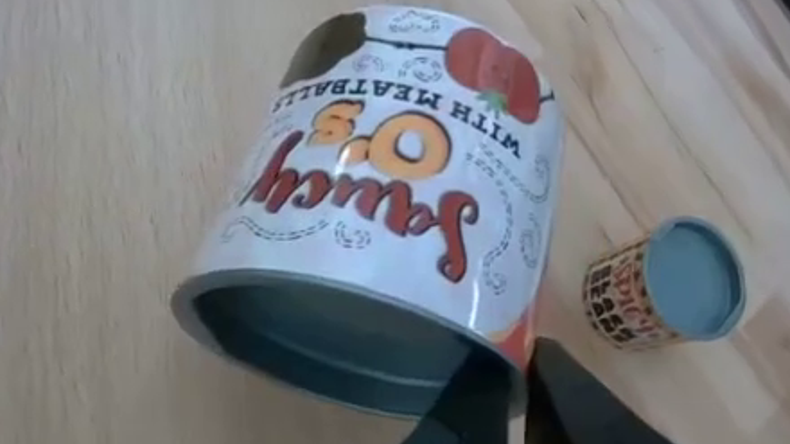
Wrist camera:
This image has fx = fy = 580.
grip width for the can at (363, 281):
2.3 in
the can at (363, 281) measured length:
3.5 in
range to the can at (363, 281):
3.4 in
